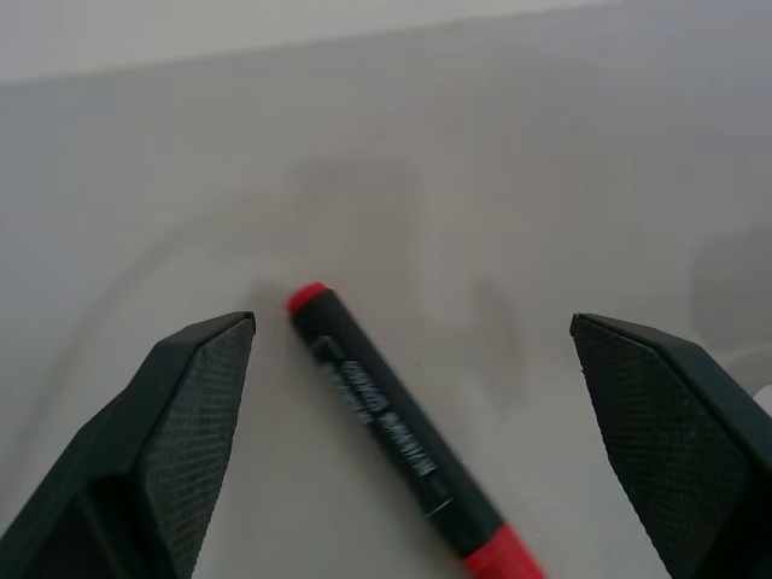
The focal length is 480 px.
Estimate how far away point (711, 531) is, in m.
0.062
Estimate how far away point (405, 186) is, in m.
0.181
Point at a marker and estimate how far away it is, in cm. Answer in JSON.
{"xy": [489, 548], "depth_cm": 12.8}
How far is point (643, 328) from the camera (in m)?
0.083
